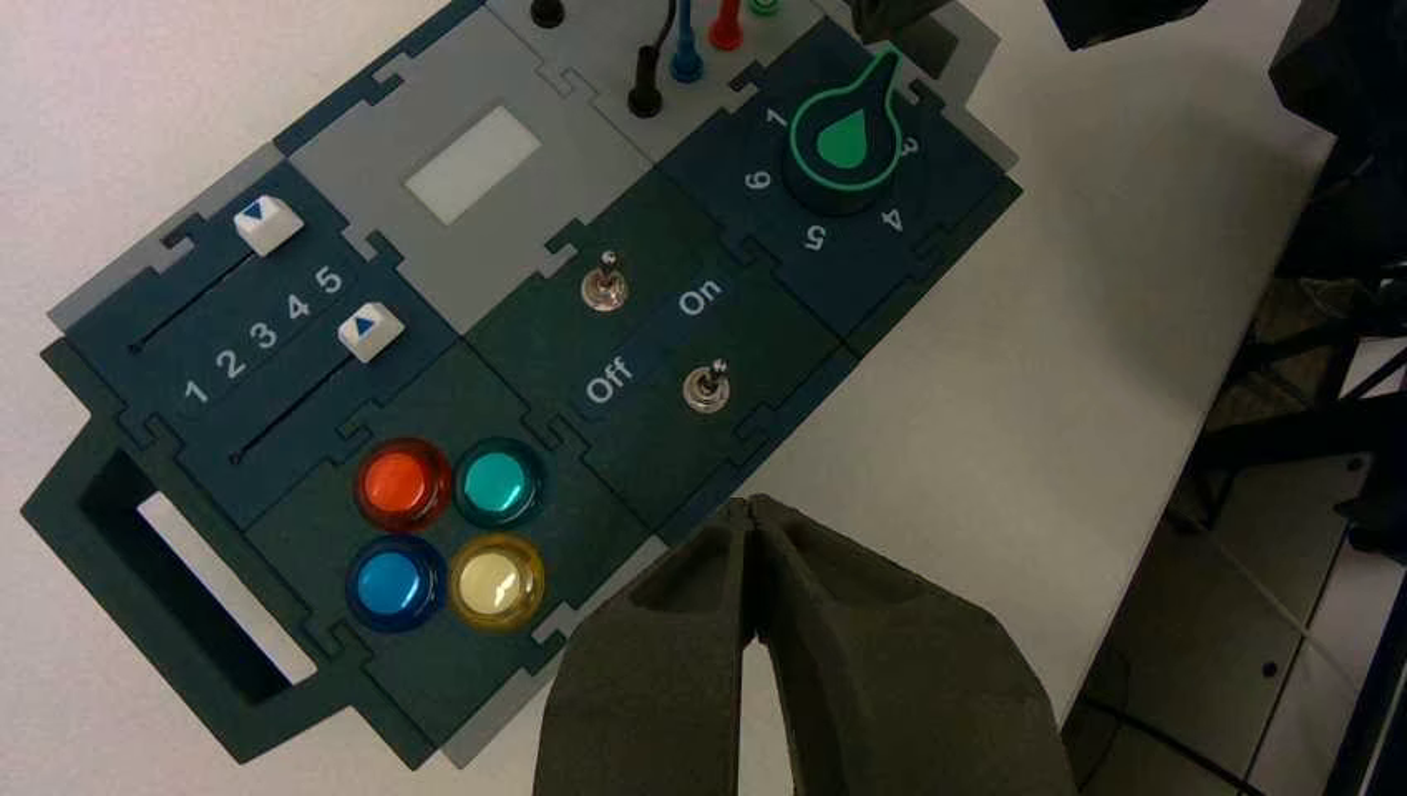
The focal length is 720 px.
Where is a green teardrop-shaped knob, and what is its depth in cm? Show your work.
Position in the image: (842, 145)
Edge pixels: (790, 131), (900, 131)
Span in pixels = 900 - 790 = 110 px
Physical span ~ 4.0 cm
Depth = focal length * physical span / span in pixels = 720 * 4.0 / 110 = 26.2 cm
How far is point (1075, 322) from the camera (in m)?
0.367
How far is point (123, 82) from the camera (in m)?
0.362
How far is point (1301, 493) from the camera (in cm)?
47.3
